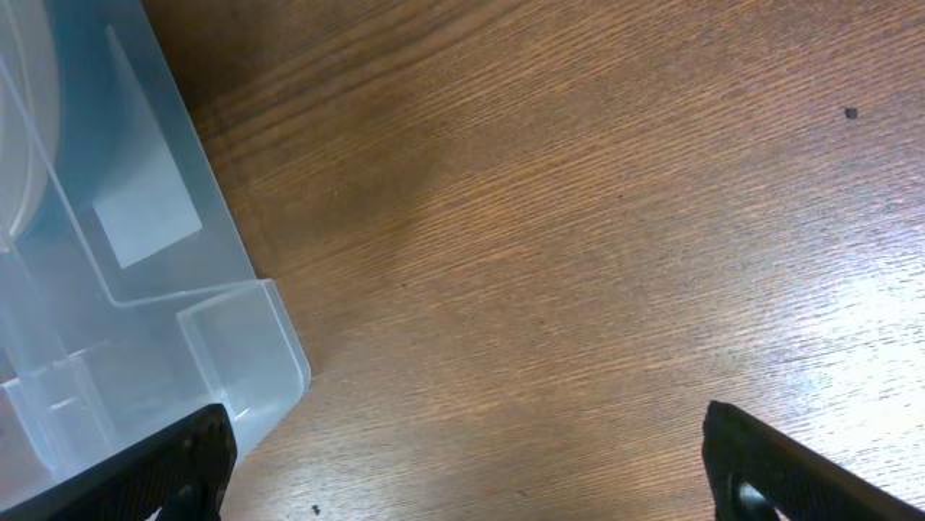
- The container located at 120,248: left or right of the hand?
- left
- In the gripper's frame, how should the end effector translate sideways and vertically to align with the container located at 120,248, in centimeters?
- 21.4 cm left, then 4.4 cm down
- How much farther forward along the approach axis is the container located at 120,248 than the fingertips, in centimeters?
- about 19.6 cm
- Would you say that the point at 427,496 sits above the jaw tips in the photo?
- no
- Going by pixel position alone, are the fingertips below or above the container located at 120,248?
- below
